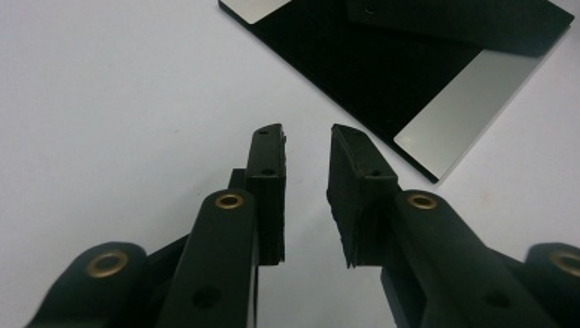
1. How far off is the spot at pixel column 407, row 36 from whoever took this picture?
That's 20 cm.
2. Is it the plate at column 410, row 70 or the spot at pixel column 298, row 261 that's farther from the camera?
The plate at column 410, row 70 lies farther out.
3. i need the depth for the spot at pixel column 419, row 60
Roughly 19 cm.
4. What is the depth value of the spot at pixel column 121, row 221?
13 cm, roughly.
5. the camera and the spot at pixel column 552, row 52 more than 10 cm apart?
yes
